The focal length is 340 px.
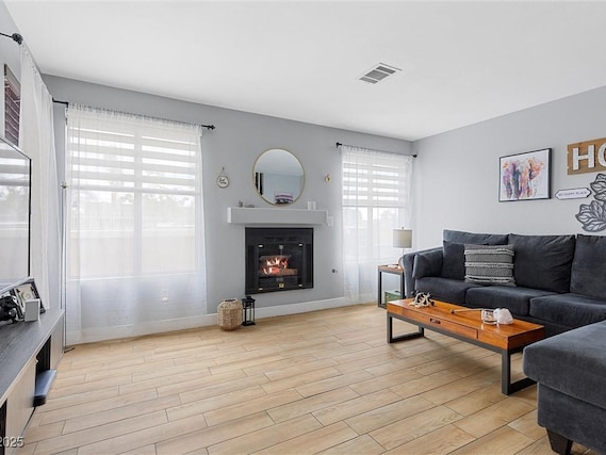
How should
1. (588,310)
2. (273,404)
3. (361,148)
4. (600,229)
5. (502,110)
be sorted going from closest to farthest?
(273,404)
(588,310)
(600,229)
(502,110)
(361,148)

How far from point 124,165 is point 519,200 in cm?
430

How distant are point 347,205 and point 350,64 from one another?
2.13 meters

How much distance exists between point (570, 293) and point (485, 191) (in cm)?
160

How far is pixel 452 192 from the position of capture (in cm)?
473

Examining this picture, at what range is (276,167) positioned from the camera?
4.20 metres

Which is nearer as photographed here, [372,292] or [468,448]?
[468,448]

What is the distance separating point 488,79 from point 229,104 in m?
2.60

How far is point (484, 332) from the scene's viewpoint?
7.74 feet

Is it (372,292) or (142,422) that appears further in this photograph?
(372,292)

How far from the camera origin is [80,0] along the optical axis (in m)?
2.05

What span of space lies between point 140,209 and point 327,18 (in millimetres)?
2426

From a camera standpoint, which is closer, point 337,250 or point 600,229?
point 600,229

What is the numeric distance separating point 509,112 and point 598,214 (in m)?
1.49

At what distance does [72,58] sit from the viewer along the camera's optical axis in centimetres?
274

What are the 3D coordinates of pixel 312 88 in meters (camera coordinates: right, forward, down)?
(0.09, 3.33, -1.36)

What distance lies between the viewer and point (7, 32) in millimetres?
2187

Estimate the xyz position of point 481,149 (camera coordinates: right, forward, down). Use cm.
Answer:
(229, 434, -99)

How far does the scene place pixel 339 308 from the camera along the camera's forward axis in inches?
178

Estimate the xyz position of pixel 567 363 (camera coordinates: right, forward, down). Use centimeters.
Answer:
(121, 155, 63)

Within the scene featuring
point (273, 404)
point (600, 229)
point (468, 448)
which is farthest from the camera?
point (600, 229)

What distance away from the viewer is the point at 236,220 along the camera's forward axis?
381 cm

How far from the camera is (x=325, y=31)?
7.71 feet
